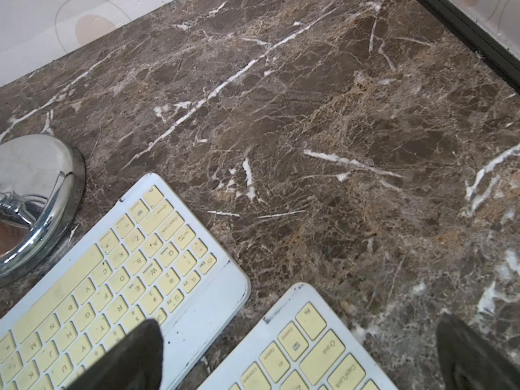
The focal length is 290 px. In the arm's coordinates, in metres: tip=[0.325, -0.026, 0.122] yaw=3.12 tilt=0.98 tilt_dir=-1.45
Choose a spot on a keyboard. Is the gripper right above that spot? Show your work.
Keyboard: pixel (150, 265)
Going straight down, the gripper lands at: (333, 336)
Gap right in the picture ≈ -0.146 m
Gap up in the picture ≈ 0.045 m
Picture right, in the arm's axes = (cos(yaw), sin(yaw)) = (cos(3.12), sin(3.12)) = (-1.000, 0.022)
Picture up, in the arm's axes = (-sin(yaw), cos(yaw)) = (-0.022, -1.000)
Move = gap right * picture right + gap up * picture up = -0.146 * (-1.000, 0.022) + 0.045 * (-0.022, -1.000) = (0.145, -0.048) m
Goal = tip + move = (0.325, -0.026) + (0.145, -0.048) = (0.470, -0.074) m
Distance to move = sqrt(0.145^2 + (-0.048)^2) = 0.153 m
Lined up (within 0.02 m)? 0.153 >= 0.02, so no
